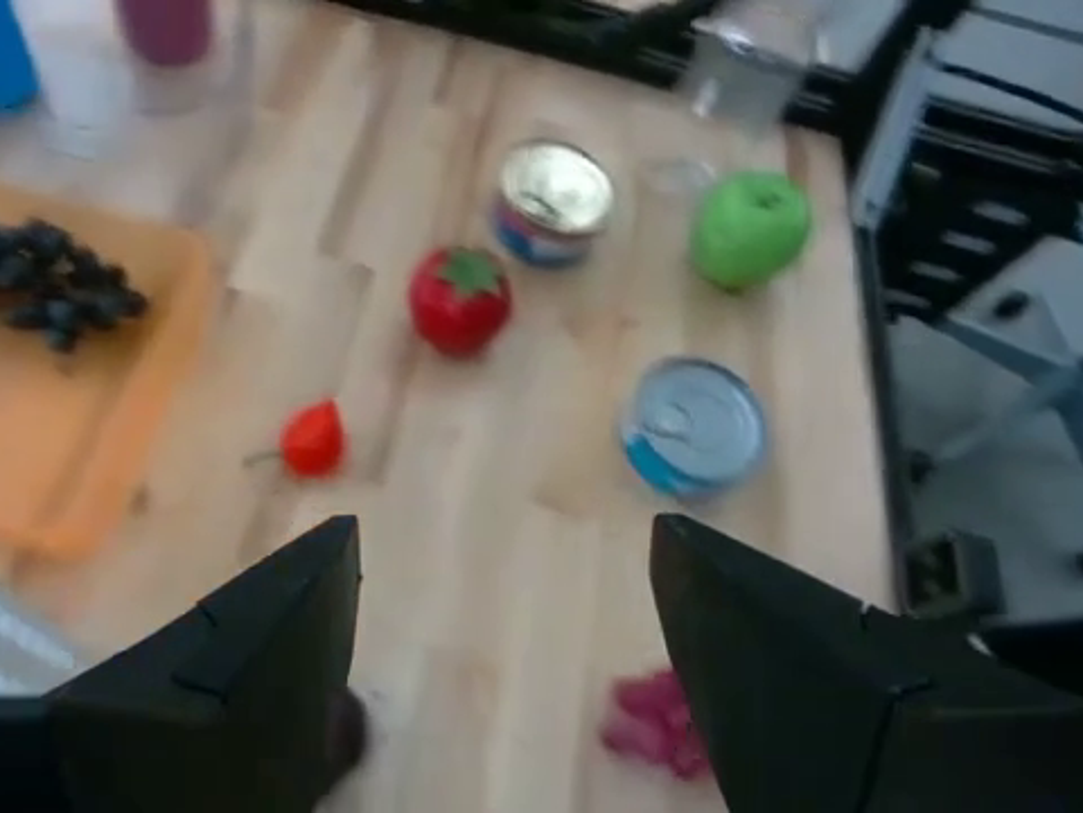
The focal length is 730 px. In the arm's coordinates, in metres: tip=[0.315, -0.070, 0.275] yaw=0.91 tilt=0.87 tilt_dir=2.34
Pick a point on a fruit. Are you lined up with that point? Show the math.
Fruit: pixel (461, 292)
Where the gripper would land, going straight down: (370, 732)
Gap right in the image ~ 0.037 m
Gap up in the image ~ 0.234 m
Image right, in the arm's axes = (cos(yaw), sin(yaw)) = (cos(0.91), sin(0.91)) = (0.614, 0.790)
Image up, in the arm's axes = (-sin(yaw), cos(yaw)) = (-0.790, 0.614)
Move = gap right * image right + gap up * image up = 0.037 * (0.614, 0.790) + 0.234 * (-0.790, 0.614) = (-0.162, 0.173) m
Goal = tip + move = (0.315, -0.070) + (-0.162, 0.173) = (0.153, 0.103) m
Distance to move = sqrt((-0.162)**2 + 0.173**2) = 0.237 m
Lined up (within 0.02 m)? 0.237 >= 0.02, so no
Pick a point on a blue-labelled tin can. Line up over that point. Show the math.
Blue-labelled tin can: pixel (691, 427)
Where the gripper would land, going straight down: (370, 732)
Gap right in the image ~ 0.184 m
Gap up in the image ~ 0.172 m
Image right, in the arm's axes = (cos(yaw), sin(yaw)) = (cos(0.91), sin(0.91)) = (0.614, 0.790)
Image up, in the arm's axes = (-sin(yaw), cos(yaw)) = (-0.790, 0.614)
Move = gap right * image right + gap up * image up = 0.184 * (0.614, 0.790) + 0.172 * (-0.790, 0.614) = (-0.023, 0.251) m
Goal = tip + move = (0.315, -0.070) + (-0.023, 0.251) = (0.292, 0.181) m
Distance to move = sqrt((-0.023)**2 + 0.251**2) = 0.252 m
Already lined up (within 0.02 m)? 0.252 >= 0.02, so no
